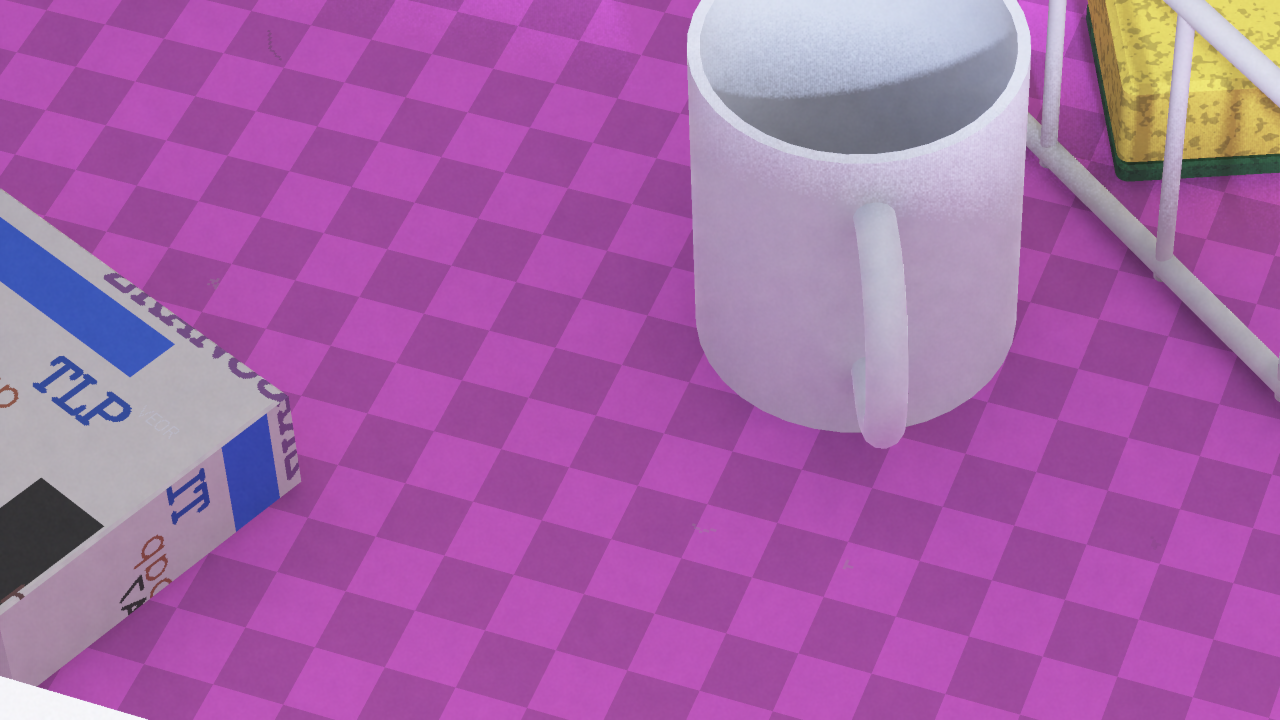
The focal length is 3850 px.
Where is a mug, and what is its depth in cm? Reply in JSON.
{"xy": [857, 219], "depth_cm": 87.9}
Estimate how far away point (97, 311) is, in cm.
93.0
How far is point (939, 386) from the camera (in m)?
0.93
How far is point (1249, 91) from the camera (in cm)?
97.1
